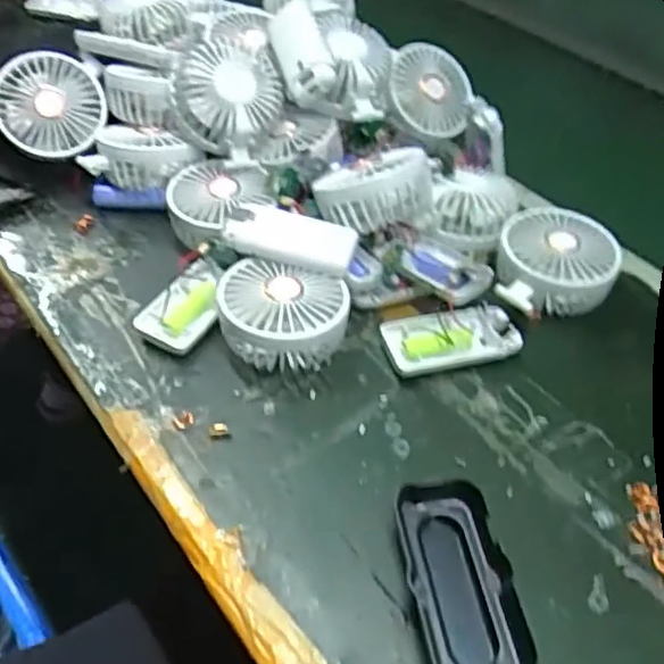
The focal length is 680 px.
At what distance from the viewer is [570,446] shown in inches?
16.80

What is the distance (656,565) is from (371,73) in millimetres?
412

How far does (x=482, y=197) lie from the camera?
1.694 ft

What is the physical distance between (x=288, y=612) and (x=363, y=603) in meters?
0.040

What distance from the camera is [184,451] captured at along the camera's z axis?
420mm

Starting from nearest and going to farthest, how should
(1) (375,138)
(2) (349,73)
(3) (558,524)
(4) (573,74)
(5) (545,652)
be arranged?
(5) (545,652), (3) (558,524), (2) (349,73), (1) (375,138), (4) (573,74)

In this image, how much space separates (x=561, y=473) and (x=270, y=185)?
0.294m

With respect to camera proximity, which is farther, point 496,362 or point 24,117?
point 24,117

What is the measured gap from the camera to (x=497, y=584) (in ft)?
1.149

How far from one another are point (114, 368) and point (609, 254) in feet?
1.174

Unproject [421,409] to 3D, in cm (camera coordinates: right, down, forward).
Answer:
(5.8, 5.1, 44.1)

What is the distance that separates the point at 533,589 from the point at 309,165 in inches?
13.54

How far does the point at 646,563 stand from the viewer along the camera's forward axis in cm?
37.5

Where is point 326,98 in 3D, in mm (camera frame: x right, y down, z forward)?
(-4, -187, 543)

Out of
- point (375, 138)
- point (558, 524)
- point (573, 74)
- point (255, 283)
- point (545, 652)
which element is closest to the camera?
point (545, 652)

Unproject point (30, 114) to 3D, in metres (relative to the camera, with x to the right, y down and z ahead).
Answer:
(-0.260, -0.187, 0.584)

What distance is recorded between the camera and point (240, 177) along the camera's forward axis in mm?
546

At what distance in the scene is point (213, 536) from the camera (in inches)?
14.97

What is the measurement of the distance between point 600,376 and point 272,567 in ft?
0.842

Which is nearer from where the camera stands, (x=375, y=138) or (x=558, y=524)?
(x=558, y=524)

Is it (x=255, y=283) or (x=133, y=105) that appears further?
(x=133, y=105)

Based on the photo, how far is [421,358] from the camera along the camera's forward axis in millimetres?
461

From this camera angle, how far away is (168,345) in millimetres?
469
